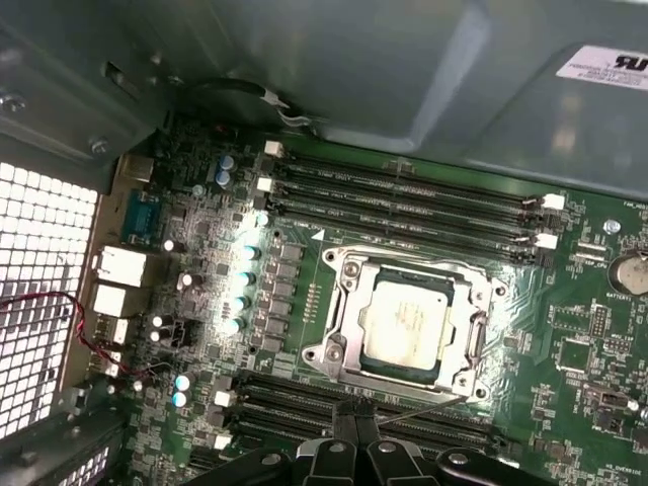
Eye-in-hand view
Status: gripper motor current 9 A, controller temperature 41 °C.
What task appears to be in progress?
The gripper appears to be working on the processor socket inside a computer case.
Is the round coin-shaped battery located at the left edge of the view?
No, it is at the right edge.
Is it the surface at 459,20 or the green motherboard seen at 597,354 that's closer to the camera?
the surface at 459,20
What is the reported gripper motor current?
The reported gripper motor current is 9 A.
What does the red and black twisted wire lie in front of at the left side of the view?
The wire lies in front of the bright perforated metal grille.
